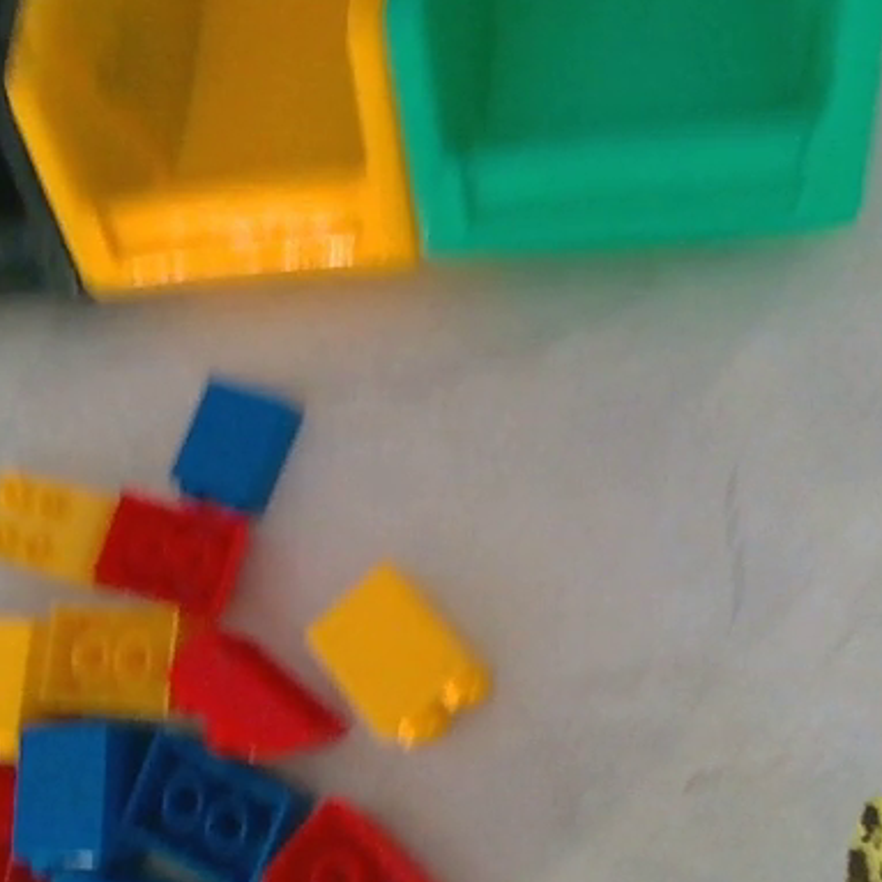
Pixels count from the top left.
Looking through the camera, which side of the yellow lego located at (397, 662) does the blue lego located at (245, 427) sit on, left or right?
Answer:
Left.
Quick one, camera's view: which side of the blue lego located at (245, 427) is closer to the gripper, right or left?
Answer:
Right.
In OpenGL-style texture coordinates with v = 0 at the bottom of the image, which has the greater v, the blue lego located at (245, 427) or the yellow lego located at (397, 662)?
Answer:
The blue lego.
